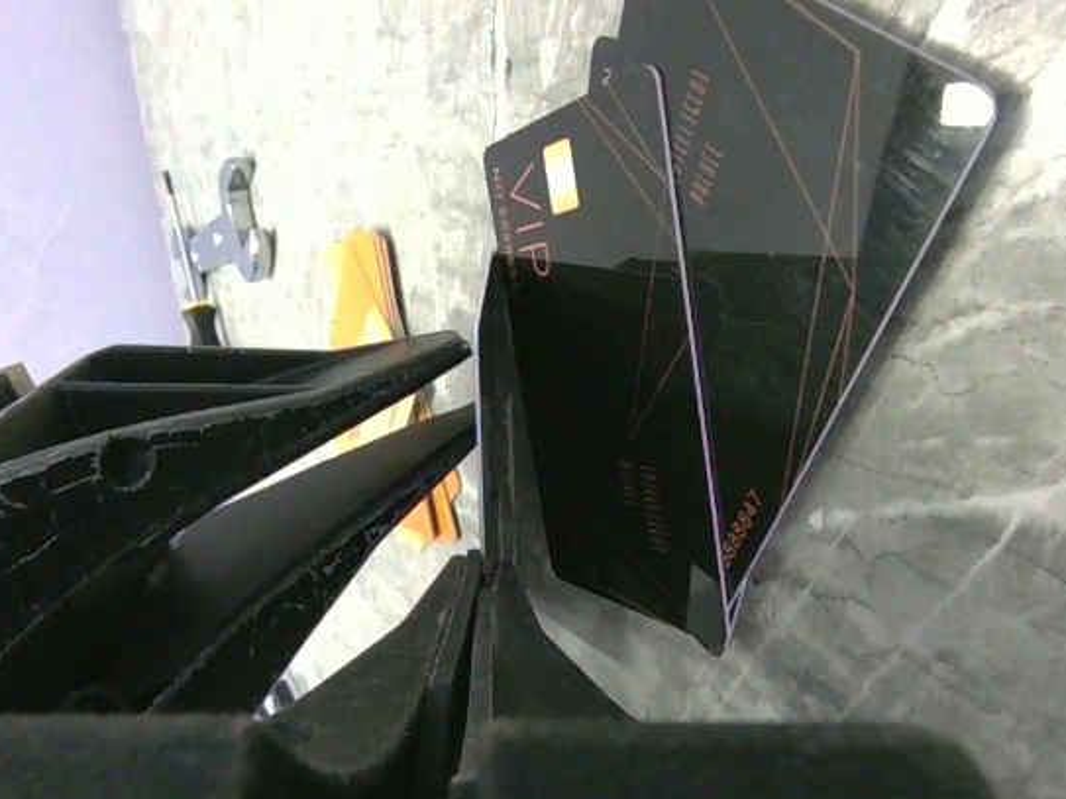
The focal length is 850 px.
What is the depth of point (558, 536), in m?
0.170
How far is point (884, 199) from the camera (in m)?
0.090
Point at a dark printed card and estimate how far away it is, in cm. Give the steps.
Position in the image: (582, 191)
Endpoints: (569, 105), (646, 613)
Apparent size = √((646 − 569)² + (613 − 105)²) = 514 px
Physical size ≈ 8.6 cm
Distance from the camera = focal length × physical size / apparent size = 850 × 8.6 / 514 = 14.2 cm
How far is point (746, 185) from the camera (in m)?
0.106
